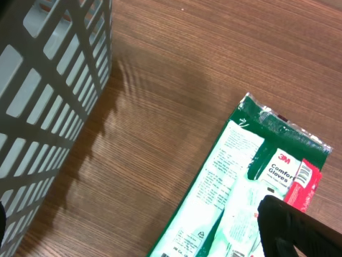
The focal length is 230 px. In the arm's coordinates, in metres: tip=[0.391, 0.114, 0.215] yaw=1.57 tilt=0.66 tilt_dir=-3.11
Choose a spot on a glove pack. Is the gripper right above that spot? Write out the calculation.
Glove pack: pixel (244, 192)
Where the gripper would land: (140, 187)
Offset right in the picture ≈ 0.126 m
Offset up in the picture ≈ -0.004 m
Picture right, in the arm's axes = (cos(yaw), sin(yaw)) = (cos(1.57), sin(1.57)) = (0.001, 1.000)
Picture up, in the arm's axes = (-sin(yaw), cos(yaw)) = (-1.000, 0.001)
Move = offset right × picture right + offset up × picture up = 0.126 × (0.001, 1.000) + (-0.004) × (-1.000, 0.001) = (0.004, 0.126) m
Target = tip + move = (0.391, 0.114) + (0.004, 0.126) = (0.395, 0.240) m
Length of the move = √(0.004² + 0.126²) = 0.126 m
Lined up (within 0.02 m)? 0.126 ≥ 0.02, so no
